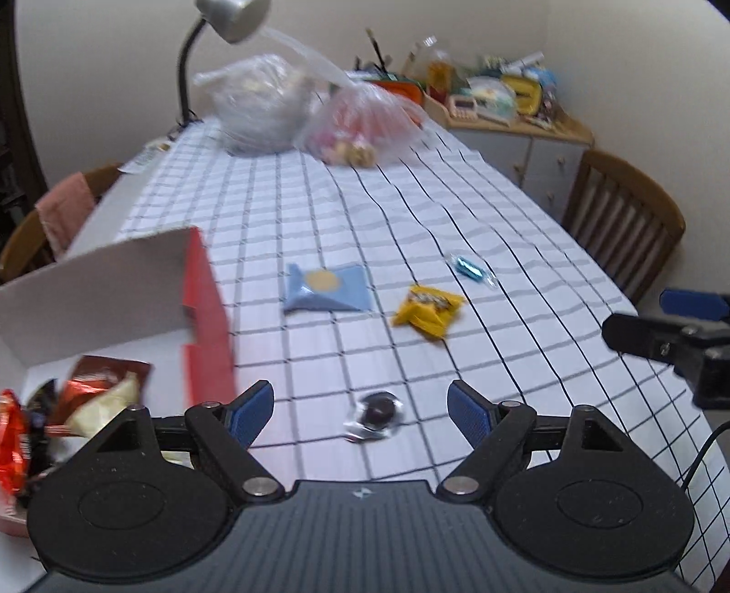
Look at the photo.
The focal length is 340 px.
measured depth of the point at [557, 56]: 84.7cm
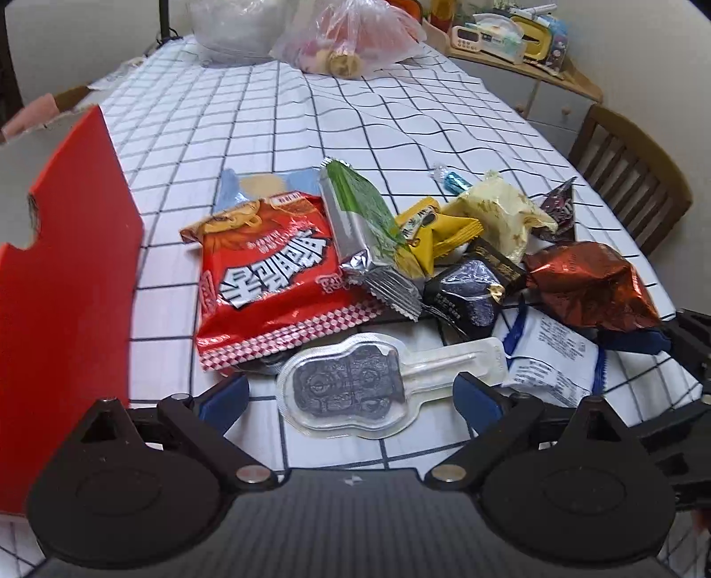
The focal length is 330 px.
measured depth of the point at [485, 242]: 20.0cm
